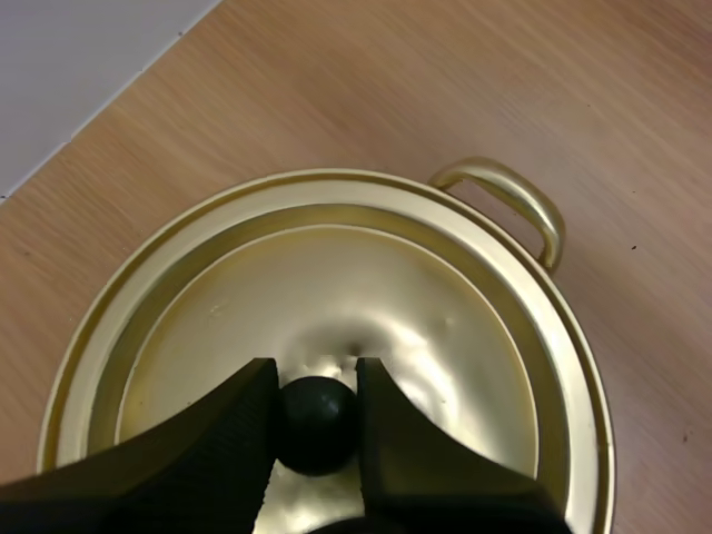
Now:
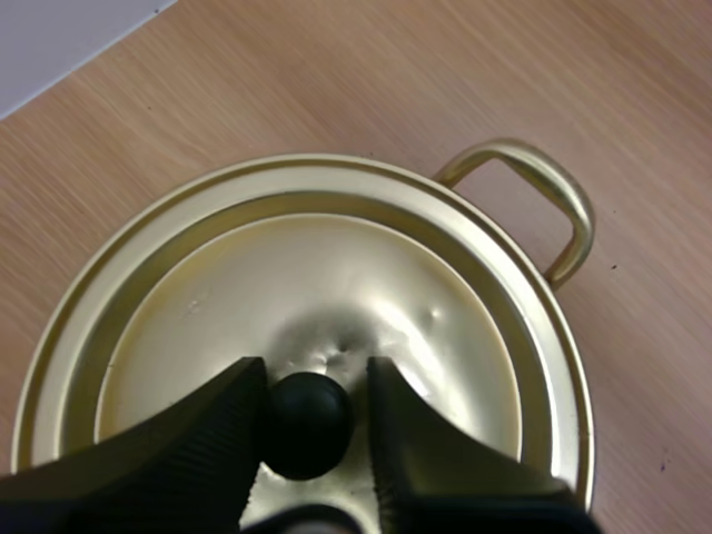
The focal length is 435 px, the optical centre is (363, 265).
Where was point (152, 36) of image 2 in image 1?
[179, 58]
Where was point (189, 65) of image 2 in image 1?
[214, 83]
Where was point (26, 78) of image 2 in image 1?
[74, 111]
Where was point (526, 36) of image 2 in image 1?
[538, 19]
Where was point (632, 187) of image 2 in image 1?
[651, 166]
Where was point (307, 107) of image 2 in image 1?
[326, 113]
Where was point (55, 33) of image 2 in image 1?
[94, 68]
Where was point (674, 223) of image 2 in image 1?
[697, 199]
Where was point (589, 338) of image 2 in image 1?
[609, 319]
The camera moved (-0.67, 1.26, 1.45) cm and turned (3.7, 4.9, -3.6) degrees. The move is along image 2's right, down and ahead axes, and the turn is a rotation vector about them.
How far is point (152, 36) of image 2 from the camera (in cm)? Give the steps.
In image 1: (179, 58)
Lens distortion: small
With the camera's turn undone = (179, 58) rotated by (-3.7, -4.9, 3.6) degrees = (153, 72)
Shift in y = 72 - 36 = 36 px
Pixels from centre = 72 - 265 = -193 px
Depth = (focal length * move down - pixels from centre * move ahead) / shift = (435 * 1.26 - (-193) * 1.45) / 36 = (548.1 - (-279.85)) / 36 = 827.95 / 36 = 23.0 cm
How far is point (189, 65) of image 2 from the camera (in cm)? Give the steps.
In image 1: (214, 83)
Lens distortion: small
With the camera's turn undone = (214, 83) rotated by (-3.7, -4.9, 3.6) degrees = (187, 100)
Shift in y = 100 - 65 = 35 px
Pixels from centre = 100 - 265 = -165 px
Depth = (focal length * move down - pixels from centre * move ahead) / shift = (435 * 1.26 - (-165) * 1.45) / 35 = (548.1 - (-239.25)) / 35 = 787.35 / 35 = 22.5 cm
